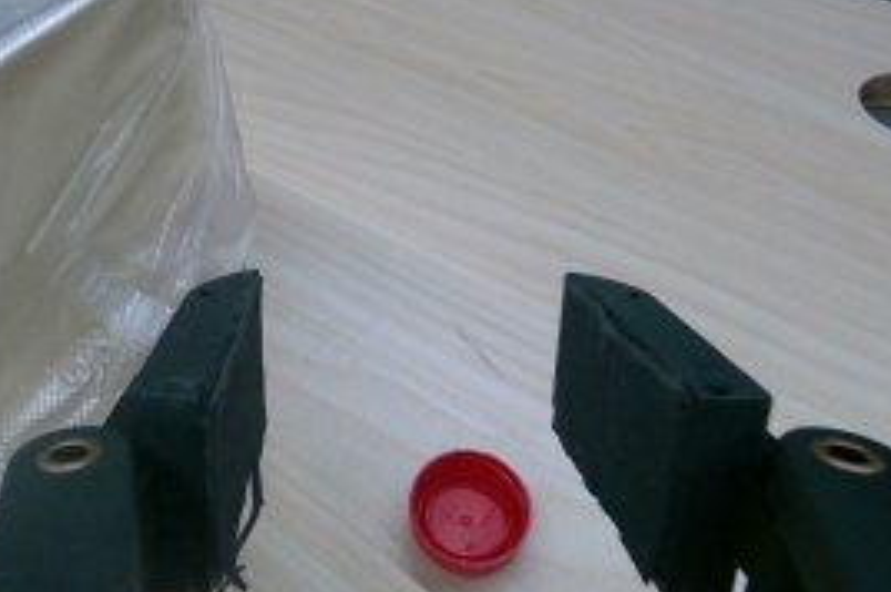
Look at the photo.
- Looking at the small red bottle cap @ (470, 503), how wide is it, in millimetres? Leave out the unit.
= 32
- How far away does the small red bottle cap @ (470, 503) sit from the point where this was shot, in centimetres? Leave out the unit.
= 20.5
